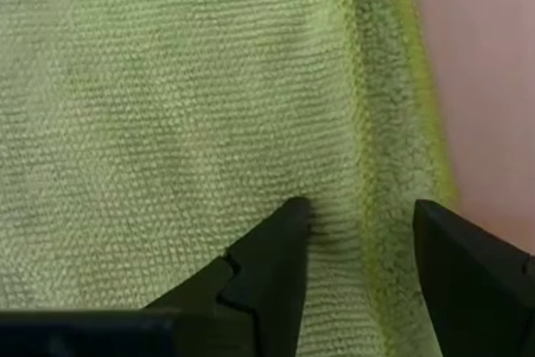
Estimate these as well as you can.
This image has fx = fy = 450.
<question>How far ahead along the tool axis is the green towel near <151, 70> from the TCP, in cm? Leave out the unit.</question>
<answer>1.1</answer>
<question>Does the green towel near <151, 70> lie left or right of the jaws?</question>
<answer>left</answer>
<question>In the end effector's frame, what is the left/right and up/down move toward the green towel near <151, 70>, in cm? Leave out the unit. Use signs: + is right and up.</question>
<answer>[-5.1, 3.4]</answer>
